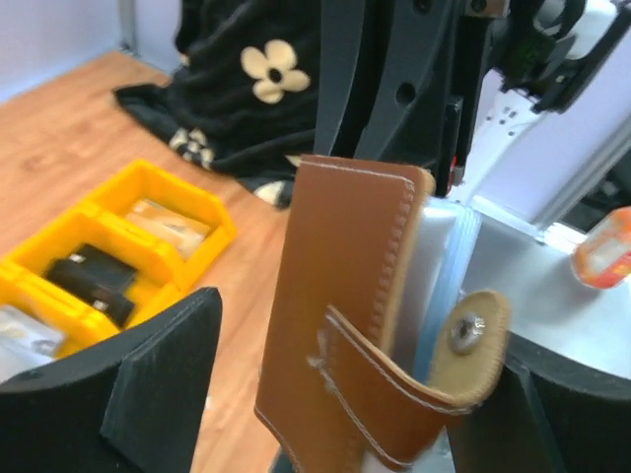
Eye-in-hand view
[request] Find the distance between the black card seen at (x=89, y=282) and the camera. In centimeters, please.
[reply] I'd estimate 54.1 centimeters.
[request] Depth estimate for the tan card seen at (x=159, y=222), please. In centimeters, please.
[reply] 64.8 centimeters or so.
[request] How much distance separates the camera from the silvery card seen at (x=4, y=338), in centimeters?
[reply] It's 48.4 centimeters away.
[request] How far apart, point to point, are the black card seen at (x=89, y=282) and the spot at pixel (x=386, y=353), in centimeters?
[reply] Roughly 53.4 centimeters.
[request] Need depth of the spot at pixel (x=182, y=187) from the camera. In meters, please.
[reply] The camera is 0.633 meters from the spot at pixel (x=182, y=187).
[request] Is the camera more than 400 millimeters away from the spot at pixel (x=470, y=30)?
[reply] No
